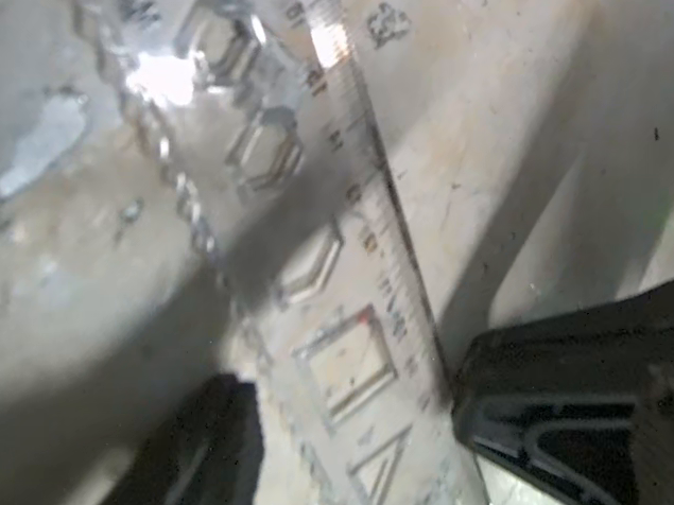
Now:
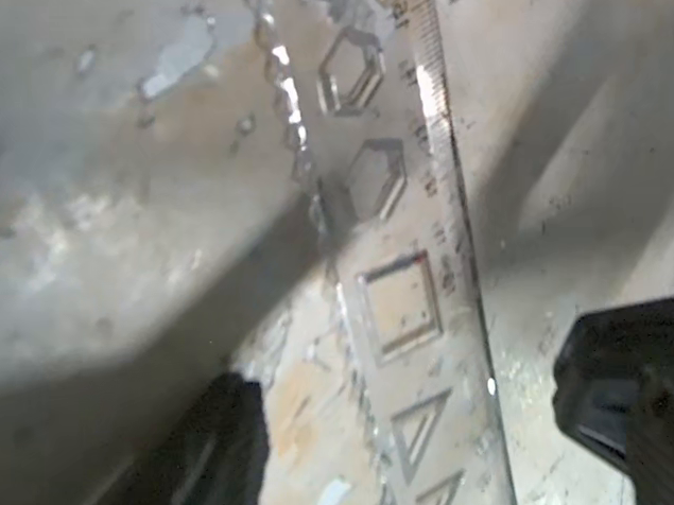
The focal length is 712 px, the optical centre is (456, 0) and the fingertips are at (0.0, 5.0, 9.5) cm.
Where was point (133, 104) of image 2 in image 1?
out of view
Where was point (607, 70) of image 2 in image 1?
[555, 97]
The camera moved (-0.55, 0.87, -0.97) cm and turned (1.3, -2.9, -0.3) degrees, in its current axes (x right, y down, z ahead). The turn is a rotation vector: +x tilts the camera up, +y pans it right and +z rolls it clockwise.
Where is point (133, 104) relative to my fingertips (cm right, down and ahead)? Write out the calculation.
Match in image 1: out of view, so can't triangulate
Estimated depth ≈ 7.7 cm
Right of the camera = (x - centre x) · depth / focal length = (133 - 456) · 7.7 / 712 = -3.5 cm
Down from the camera = (y - centre y) · depth / focal length = (104 - 0) · 7.7 / 712 = 1.1 cm
Offset = (right, down, depth) - fingertips = (-3.5, 1.1, 7.7) - (0.0, 5.0, 9.5) = (-3.5, -3.9, -1.8) cm
Between the fingers? no
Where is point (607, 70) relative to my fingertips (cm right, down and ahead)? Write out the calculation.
Match in image 1: (555, 97)
Lens distortion: small
Without the rotation = (555, 97) rotated by (-1.3, 2.9, 0.3) degrees = (592, 115)
Shift in y = 115 - 70 = 45 px
Pixels from centre = 115 - 0 = 115 px
Depth = (focal length · move down - pixels from centre · move ahead) / shift = (712 · 0.87 - 115 · (-0.97)) / 45 = (619.44 - (-111.55)) / 45 = 730.99 / 45 = 16.2 cm
Right of the camera = (x - centre x) · depth / focal length = (607 - 456) · 16.2 / 712 = 3.4 cm
Down from the camera = (y - centre y) · depth / focal length = (70 - 0) · 16.2 / 712 = 1.6 cm
Offset = (right, down, depth) - fingertips = (3.4, 1.6, 16.2) - (0.0, 5.0, 9.5) = (3.4, -3.4, 6.7) cm
Between the fingers? no
